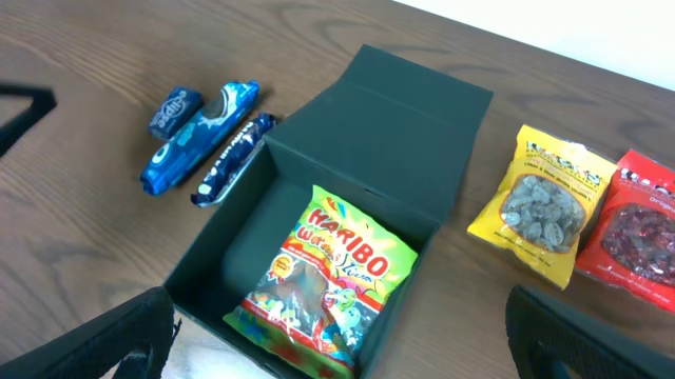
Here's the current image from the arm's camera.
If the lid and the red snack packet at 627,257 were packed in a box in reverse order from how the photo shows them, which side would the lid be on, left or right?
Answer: right
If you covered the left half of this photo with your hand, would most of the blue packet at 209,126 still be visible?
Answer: no
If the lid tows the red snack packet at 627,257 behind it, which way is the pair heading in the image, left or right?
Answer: left
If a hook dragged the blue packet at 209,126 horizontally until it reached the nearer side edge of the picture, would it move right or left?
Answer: left
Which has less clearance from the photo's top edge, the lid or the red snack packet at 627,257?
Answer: the lid
